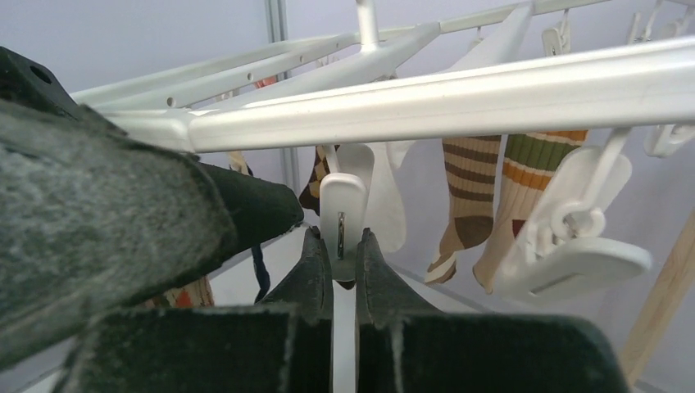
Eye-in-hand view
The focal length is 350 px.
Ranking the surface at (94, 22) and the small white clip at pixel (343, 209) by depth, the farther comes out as the surface at (94, 22).
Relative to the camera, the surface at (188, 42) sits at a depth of 0.635 meters.
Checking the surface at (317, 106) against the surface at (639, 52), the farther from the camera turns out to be the surface at (317, 106).
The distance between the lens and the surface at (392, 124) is 0.109 meters.
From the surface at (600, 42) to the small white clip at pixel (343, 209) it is 0.488 meters.
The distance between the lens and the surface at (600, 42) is 0.438 meters.
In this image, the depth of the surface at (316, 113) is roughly 0.115 meters.
